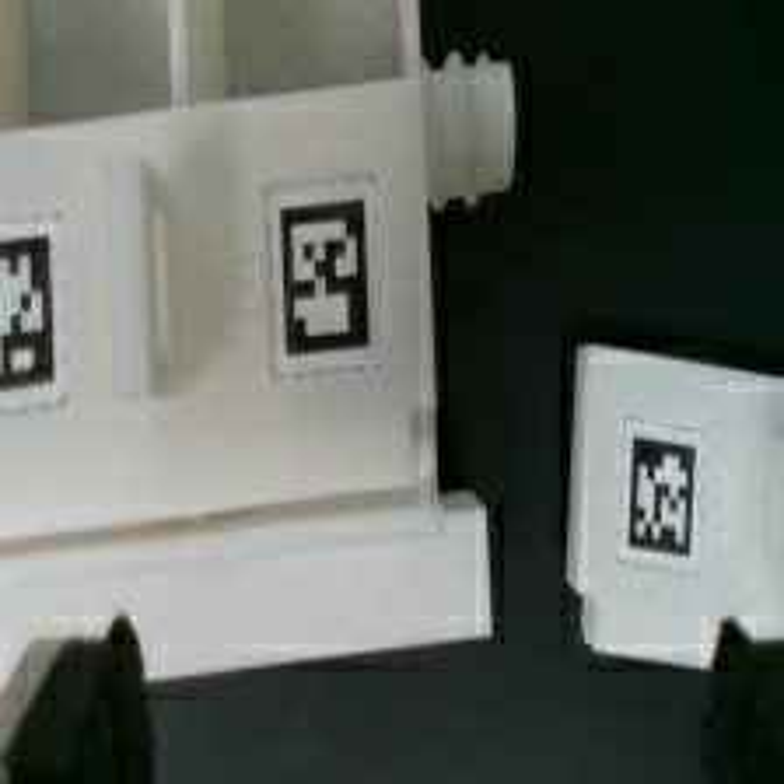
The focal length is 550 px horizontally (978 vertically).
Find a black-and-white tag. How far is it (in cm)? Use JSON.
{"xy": [663, 474], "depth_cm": 17.5}
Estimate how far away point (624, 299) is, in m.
0.188
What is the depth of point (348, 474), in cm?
12.8
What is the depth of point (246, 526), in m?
0.129
